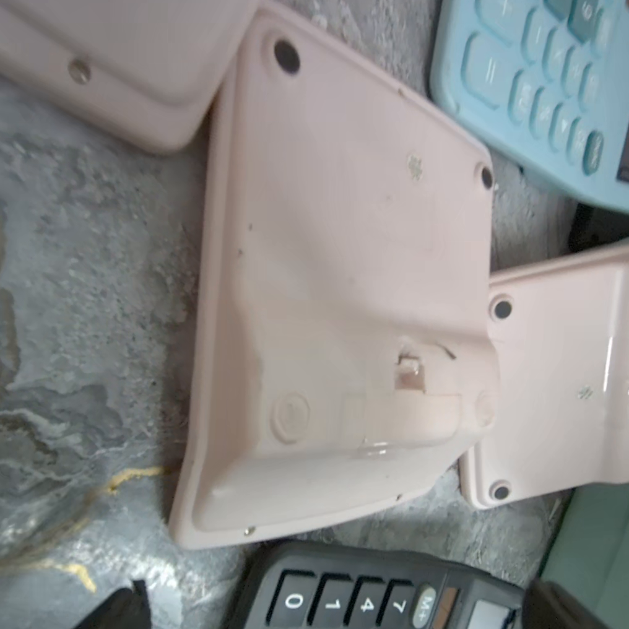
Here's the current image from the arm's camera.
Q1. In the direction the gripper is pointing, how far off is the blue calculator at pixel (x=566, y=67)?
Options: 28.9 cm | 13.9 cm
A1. 13.9 cm

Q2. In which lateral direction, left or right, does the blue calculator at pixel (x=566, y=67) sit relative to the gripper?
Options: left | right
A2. right

